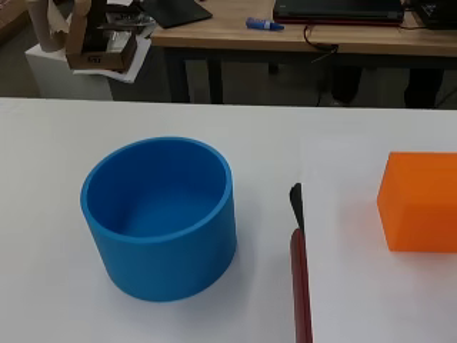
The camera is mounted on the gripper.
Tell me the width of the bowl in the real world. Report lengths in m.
0.152

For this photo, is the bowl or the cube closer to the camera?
cube

